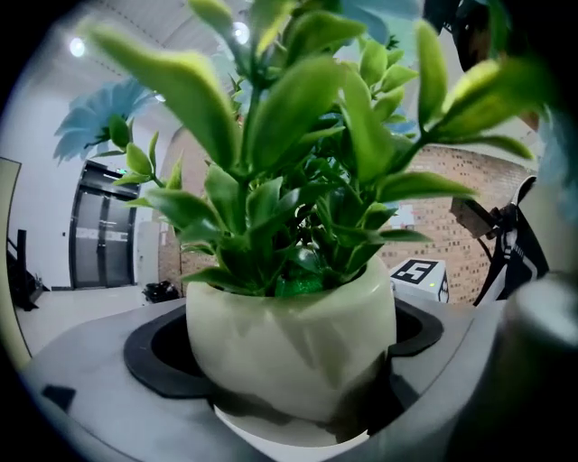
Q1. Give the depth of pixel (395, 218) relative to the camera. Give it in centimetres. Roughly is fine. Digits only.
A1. 123

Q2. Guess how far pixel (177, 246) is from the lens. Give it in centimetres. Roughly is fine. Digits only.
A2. 235

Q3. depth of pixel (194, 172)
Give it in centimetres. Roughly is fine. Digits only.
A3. 241

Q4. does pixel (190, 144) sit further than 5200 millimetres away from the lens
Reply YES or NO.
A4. NO

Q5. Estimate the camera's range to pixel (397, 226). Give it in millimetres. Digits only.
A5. 1217

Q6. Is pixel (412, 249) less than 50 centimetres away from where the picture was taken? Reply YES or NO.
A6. NO

